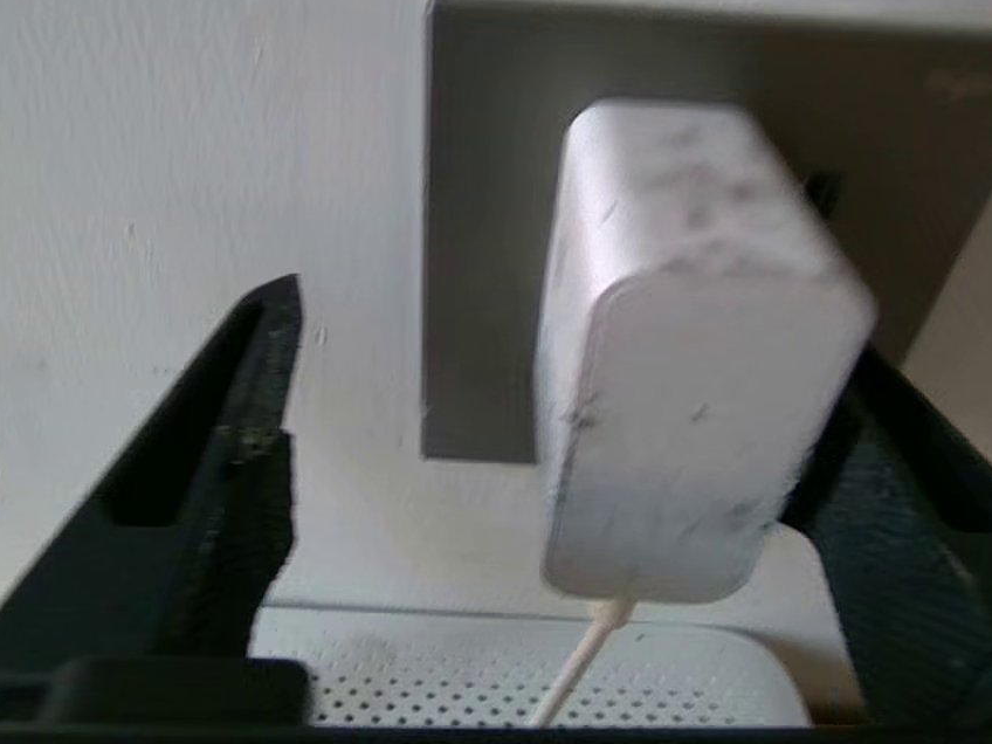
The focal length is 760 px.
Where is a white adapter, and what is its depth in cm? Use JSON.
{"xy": [705, 321], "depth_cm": 7.8}
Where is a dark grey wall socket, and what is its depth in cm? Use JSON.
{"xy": [893, 108], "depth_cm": 10.9}
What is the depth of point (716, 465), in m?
0.090
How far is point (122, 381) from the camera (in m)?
0.165
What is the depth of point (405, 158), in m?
0.130
